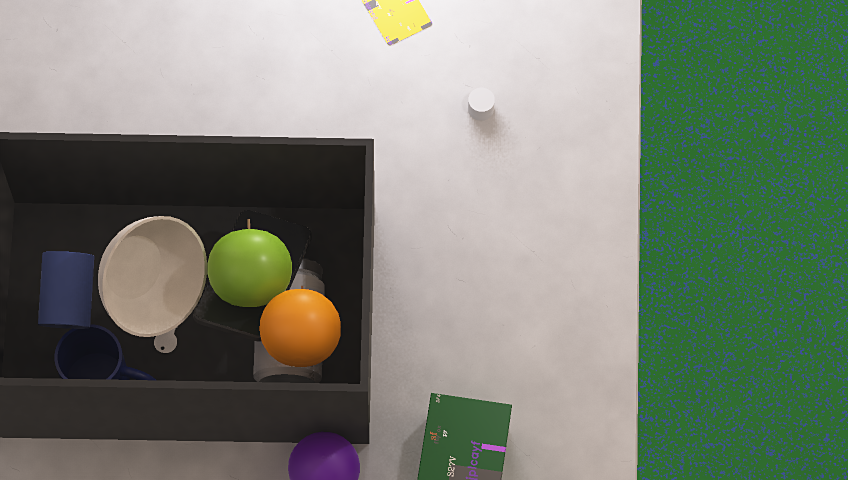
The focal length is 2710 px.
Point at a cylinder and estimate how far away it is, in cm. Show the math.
Location: (66, 290)
Edges: (63, 327), (68, 252)
Size in pixels = sqrt((68 - 63)^2 + (327 - 252)^2) = 75 px
Physical size: about 7.3 cm
Distance = focal length * physical size / size in pixels = 2710 * 7.3 / 75 = 263.8 cm
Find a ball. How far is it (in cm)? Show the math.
Location: (324, 458)
Edges: (290, 456), (357, 456)
Size in pixels = 357 - 290 = 67 px
Physical size: about 6.6 cm
Distance = focal length * physical size / size in pixels = 2710 * 6.6 / 67 = 267.0 cm
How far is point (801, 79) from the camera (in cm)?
380.8
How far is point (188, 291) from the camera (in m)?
2.654
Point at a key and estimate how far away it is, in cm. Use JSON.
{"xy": [166, 342], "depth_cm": 274.9}
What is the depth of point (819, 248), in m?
3.716
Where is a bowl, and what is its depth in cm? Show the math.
Location: (152, 275)
Edges: (152, 217), (152, 335)
Size in pixels = 335 - 217 = 118 px
Physical size: about 11.5 cm
Distance = focal length * physical size / size in pixels = 2710 * 11.5 / 118 = 264.1 cm
